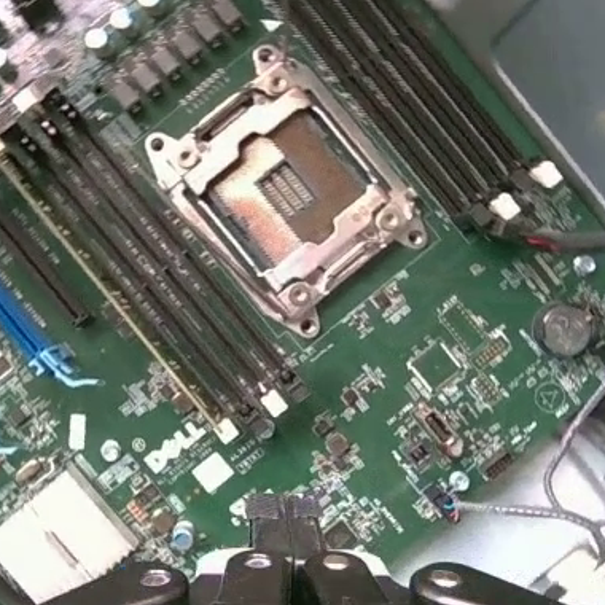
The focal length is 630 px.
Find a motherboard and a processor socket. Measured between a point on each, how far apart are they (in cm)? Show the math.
Motherboard: pixel (155, 250), depth ≈ 25.0 cm
Processor socket: pixel (282, 187), depth ≈ 25.2 cm
Gap in the image plane ≈ 5.7 cm
Depth gap = 25.2 − 25.0 = 0.2 cm
Total distance = √(gap in the image plane² + depth gap²) = √(5.7² + 0.2²) = 5.7 cm
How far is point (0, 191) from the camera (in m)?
0.254
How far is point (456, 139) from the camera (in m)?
0.250
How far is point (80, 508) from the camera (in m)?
0.245
